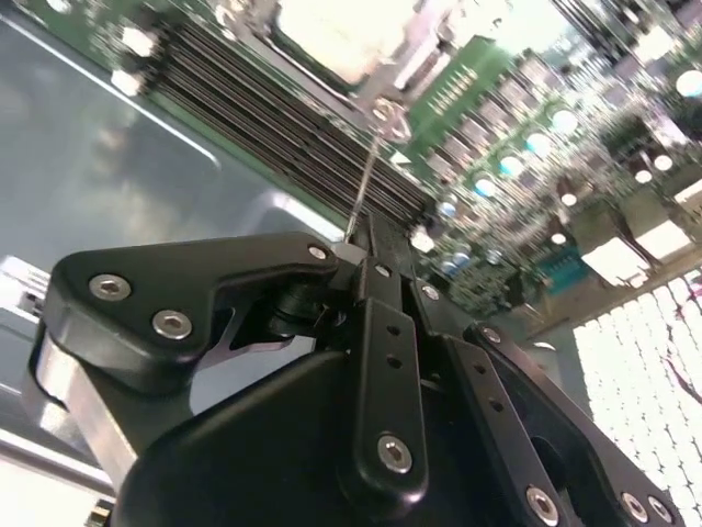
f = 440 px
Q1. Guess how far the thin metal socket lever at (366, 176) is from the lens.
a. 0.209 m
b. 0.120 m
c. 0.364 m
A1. a. 0.209 m

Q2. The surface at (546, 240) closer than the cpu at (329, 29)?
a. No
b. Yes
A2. a. No

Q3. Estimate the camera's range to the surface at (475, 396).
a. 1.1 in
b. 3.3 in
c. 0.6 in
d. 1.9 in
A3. b. 3.3 in

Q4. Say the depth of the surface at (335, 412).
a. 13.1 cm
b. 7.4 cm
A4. b. 7.4 cm

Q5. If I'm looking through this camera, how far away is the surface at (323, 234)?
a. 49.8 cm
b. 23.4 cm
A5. b. 23.4 cm

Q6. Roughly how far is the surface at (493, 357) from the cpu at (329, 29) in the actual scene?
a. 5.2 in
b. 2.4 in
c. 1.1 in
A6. a. 5.2 in

